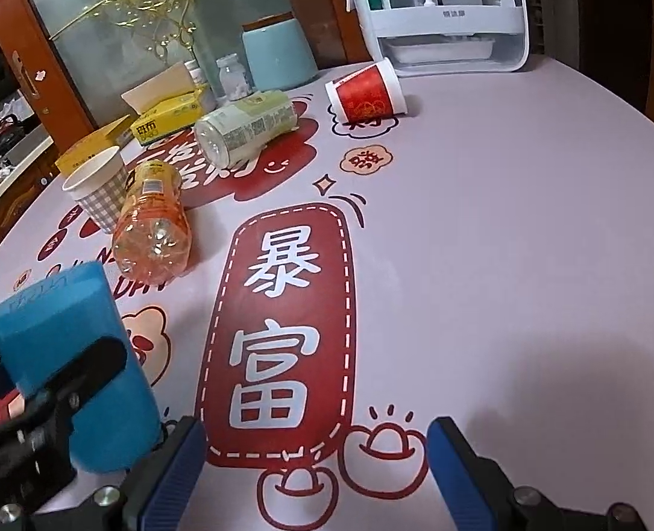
Please give distance of the surface at x=308, y=179 from the surface at x=105, y=293. [centimetres] Digits only. 23.1
Could you estimate how far the surface at x=135, y=64 is from the camera (centimetres)? Digits only. 65.6
How far is the surface at x=442, y=320 from where the picture was taken (centimetres)? Digits only. 19.7
Say the depth of the surface at x=105, y=293. [centimetres] Digits only. 14.1
